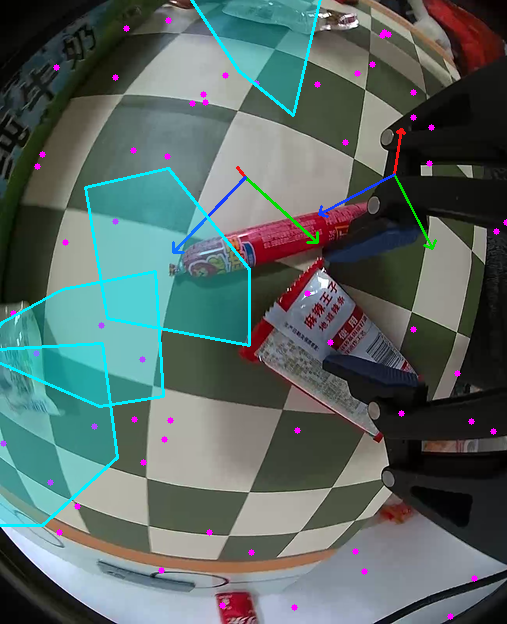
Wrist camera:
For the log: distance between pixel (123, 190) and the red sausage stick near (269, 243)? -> 7.4 cm
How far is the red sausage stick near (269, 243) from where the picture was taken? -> 9.9 cm
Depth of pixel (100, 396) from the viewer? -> 9.8 cm
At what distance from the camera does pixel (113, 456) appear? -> 10.3 cm
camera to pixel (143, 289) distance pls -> 9.8 cm
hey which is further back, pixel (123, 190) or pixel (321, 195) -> Pixel (321, 195)
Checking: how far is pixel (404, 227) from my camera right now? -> 6.4 cm
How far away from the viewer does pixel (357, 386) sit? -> 8.9 cm
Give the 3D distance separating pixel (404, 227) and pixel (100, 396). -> 15.2 cm
